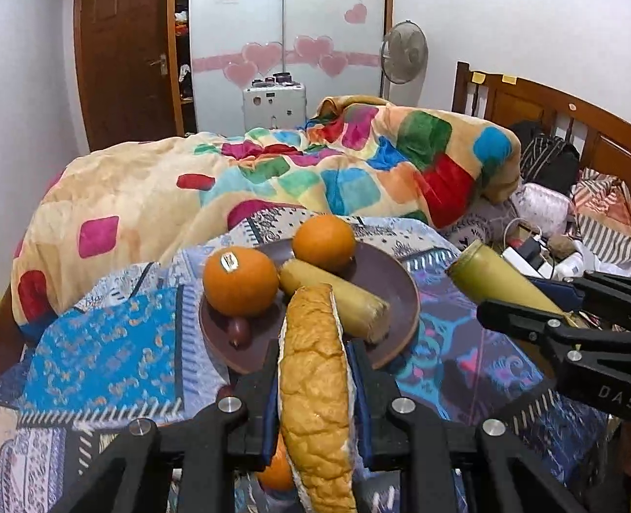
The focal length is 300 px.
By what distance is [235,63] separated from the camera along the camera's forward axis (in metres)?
1.604

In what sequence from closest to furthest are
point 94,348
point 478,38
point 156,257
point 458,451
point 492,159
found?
1. point 458,451
2. point 94,348
3. point 156,257
4. point 492,159
5. point 478,38

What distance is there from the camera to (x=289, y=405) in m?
0.082

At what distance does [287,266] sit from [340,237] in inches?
2.35

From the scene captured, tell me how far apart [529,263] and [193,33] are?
207.6 centimetres

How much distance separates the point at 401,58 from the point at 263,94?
822 mm

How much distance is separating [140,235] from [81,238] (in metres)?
0.141

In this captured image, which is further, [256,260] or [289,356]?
[256,260]

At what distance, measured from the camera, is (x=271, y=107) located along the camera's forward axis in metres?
1.523

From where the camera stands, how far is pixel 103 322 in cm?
24.9

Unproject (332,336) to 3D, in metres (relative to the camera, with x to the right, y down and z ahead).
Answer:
(0.006, 0.027, 0.098)

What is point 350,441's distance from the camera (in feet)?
0.244

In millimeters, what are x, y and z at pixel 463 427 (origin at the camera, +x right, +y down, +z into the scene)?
(41, 47, 66)

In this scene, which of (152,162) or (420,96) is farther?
(420,96)

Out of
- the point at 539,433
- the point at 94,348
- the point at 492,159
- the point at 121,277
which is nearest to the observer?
the point at 539,433

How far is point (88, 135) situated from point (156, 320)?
8.708ft

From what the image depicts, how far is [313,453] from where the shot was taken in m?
0.073

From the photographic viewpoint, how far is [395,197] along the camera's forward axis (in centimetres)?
57.4

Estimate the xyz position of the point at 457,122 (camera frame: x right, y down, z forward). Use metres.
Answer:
(0.328, -0.317, 0.595)

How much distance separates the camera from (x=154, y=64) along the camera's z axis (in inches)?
70.35

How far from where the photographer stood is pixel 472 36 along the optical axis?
1.130 meters

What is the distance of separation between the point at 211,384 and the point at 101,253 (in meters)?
0.383
